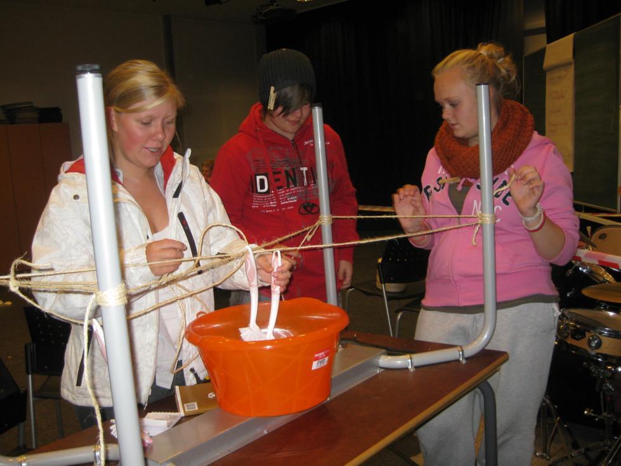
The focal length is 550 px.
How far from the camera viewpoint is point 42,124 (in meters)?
6.14

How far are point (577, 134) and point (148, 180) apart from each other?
3036 mm

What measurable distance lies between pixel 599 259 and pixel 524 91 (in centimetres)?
271

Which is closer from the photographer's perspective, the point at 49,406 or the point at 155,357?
the point at 155,357

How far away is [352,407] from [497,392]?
548 millimetres

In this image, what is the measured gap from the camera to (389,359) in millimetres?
1220

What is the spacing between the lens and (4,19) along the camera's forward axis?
20.5ft

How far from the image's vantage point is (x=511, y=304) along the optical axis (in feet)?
4.53

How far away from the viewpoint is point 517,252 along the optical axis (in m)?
1.39

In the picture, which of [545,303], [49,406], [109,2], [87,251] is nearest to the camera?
[87,251]

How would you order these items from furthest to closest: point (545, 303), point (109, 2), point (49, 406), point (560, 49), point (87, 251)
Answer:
point (109, 2)
point (560, 49)
point (49, 406)
point (545, 303)
point (87, 251)

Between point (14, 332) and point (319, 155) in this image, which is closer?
point (319, 155)

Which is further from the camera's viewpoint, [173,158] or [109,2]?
[109,2]

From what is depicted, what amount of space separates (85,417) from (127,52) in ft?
22.7

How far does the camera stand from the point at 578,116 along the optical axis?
349 centimetres

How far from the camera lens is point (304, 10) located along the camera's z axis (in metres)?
7.70

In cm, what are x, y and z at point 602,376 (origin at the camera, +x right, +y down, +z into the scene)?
(93, 45, 175)

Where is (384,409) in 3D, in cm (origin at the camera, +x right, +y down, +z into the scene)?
(14, 33, 102)

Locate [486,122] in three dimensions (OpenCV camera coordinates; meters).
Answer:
(0.38, -0.24, 1.19)

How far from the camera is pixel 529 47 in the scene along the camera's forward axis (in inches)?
217

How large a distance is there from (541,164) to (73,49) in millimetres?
6823

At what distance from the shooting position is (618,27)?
9.69 feet

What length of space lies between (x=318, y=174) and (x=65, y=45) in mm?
6568
